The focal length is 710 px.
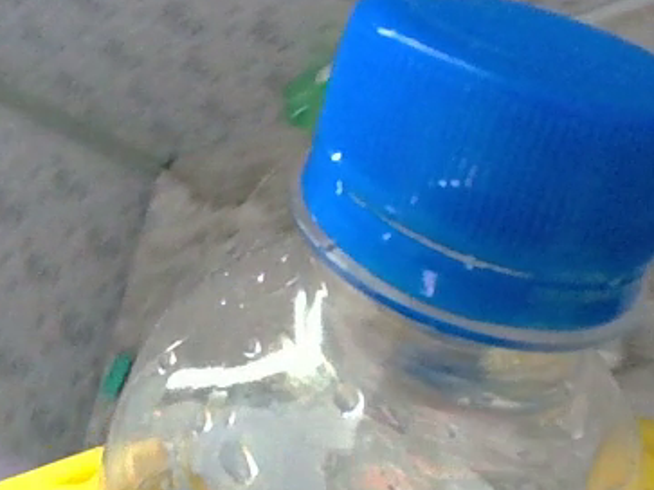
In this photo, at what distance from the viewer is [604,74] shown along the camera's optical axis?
6.6 cm

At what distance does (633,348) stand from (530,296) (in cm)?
39.4

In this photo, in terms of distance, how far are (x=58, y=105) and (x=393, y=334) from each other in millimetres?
906

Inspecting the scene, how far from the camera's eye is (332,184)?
0.07 metres

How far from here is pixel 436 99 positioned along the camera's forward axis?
6.1cm

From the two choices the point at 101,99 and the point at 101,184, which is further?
the point at 101,184

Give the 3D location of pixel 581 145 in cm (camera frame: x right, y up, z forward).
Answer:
(2.2, 0.9, 6.0)

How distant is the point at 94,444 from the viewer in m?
0.84

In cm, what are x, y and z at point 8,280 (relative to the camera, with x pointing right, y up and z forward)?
(-37.9, -4.1, 85.5)

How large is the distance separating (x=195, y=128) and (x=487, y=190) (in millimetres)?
851

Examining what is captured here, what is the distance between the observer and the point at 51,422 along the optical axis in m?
0.87

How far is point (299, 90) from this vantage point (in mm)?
676

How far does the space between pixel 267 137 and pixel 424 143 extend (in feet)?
2.45

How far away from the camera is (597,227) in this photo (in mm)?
63

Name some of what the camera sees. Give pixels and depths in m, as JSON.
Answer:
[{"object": "plain blue cap", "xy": [508, 157], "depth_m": 0.060}]

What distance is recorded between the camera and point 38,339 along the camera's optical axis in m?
0.87

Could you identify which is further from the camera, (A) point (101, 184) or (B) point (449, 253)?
(A) point (101, 184)
